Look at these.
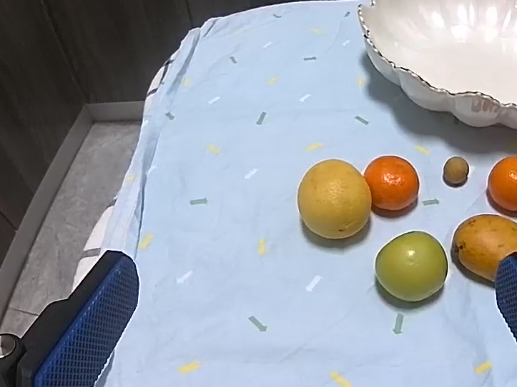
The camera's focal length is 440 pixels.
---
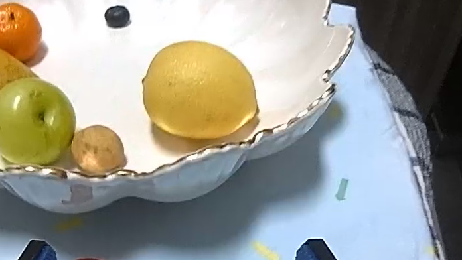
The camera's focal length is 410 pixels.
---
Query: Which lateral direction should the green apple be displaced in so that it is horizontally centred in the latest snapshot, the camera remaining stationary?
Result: right
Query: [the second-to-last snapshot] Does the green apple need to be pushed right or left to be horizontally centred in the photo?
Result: left
